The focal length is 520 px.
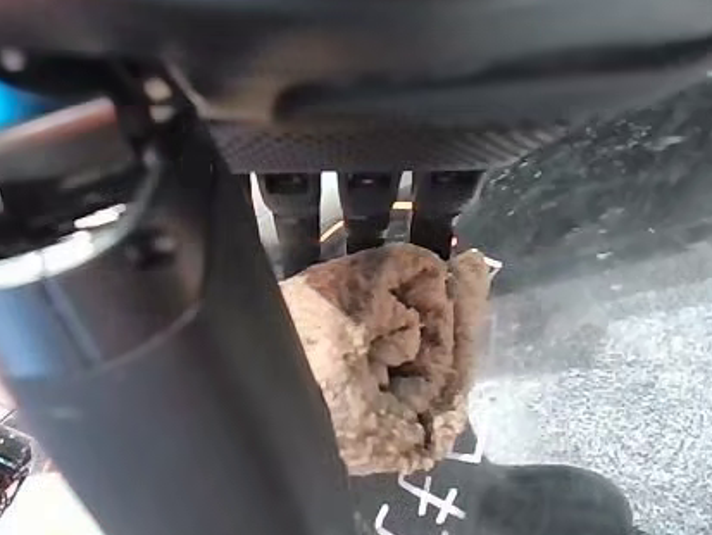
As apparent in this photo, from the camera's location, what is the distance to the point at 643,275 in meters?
0.15

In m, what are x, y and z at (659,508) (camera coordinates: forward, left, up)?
(0.109, -0.064, -0.051)

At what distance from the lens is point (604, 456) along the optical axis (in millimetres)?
123

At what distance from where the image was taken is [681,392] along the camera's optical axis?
0.404 feet

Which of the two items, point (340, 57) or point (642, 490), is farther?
point (642, 490)

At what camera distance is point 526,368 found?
0.499 ft

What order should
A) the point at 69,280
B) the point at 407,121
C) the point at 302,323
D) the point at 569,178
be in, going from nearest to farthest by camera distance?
1. the point at 69,280
2. the point at 407,121
3. the point at 302,323
4. the point at 569,178

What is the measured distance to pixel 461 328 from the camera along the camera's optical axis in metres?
0.12

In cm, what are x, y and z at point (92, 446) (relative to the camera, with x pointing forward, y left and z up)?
(5.0, 2.7, -1.8)

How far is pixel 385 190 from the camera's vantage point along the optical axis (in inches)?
4.29

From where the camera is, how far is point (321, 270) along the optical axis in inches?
4.66

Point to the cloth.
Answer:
(381, 342)

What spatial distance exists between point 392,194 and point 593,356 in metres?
0.08

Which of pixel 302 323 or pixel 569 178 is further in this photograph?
pixel 569 178

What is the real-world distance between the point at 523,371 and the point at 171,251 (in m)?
0.13

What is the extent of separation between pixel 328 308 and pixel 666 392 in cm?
8.3

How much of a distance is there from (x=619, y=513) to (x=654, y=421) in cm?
2.3

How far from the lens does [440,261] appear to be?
4.94 inches
